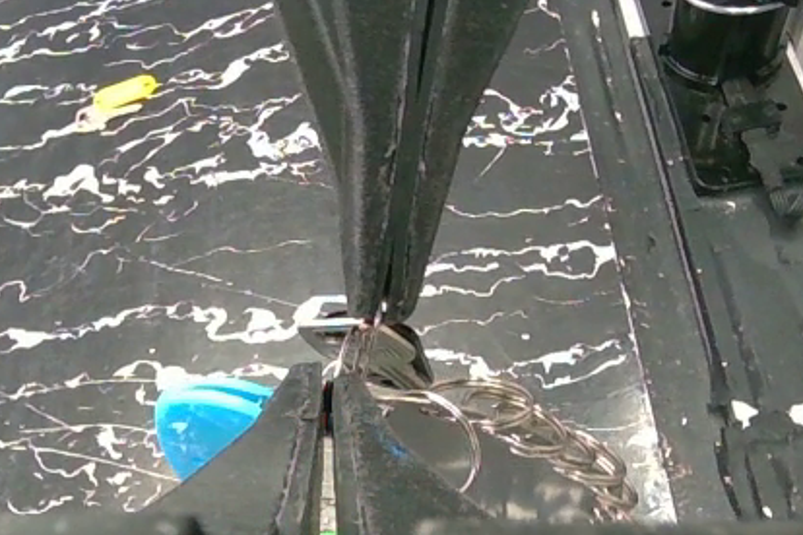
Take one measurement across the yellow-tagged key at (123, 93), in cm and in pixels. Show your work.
Real size ≈ 4.9 cm
Endpoints: (94, 103), (155, 83)
Size in the image = √((155 − 94)² + (103 − 83)²) = 64 px
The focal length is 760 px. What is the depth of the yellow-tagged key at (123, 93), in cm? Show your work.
Distance = focal length × real size / size in the image = 760 × 4.9 / 64 = 58.2 cm
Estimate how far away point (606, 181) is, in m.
0.441
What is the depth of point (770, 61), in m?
0.431
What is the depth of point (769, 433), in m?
0.349
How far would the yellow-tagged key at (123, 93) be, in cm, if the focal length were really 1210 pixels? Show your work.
Distance = focal length × real size / size in the image = 1210 × 4.9 / 64 = 92.6 cm
